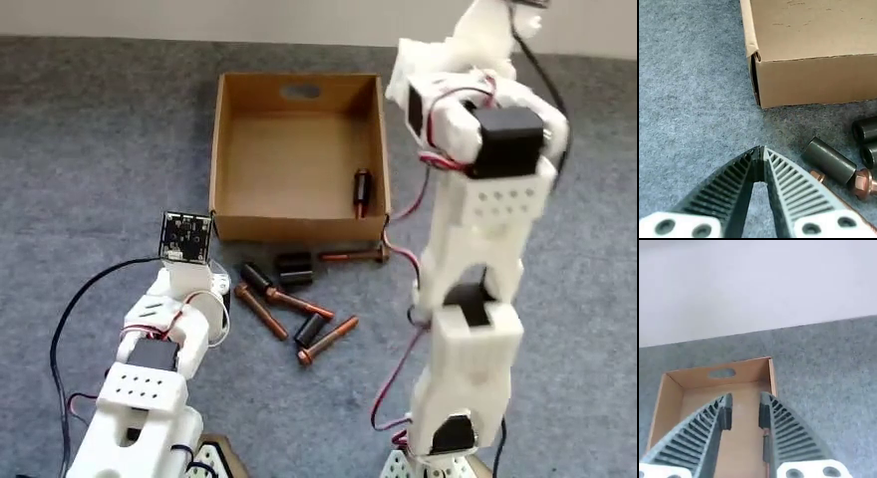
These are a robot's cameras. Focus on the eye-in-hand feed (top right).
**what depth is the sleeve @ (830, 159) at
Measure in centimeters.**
14.4 centimeters, roughly.

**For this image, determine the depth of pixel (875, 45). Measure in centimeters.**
I'd estimate 19.2 centimeters.

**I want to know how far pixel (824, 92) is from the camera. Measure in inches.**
I'd estimate 6.1 inches.

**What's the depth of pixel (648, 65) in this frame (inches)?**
About 8.0 inches from the camera.

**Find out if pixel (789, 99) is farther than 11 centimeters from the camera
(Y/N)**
Y

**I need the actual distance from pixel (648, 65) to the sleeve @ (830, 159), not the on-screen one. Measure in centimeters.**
The distance is about 17.2 centimeters.

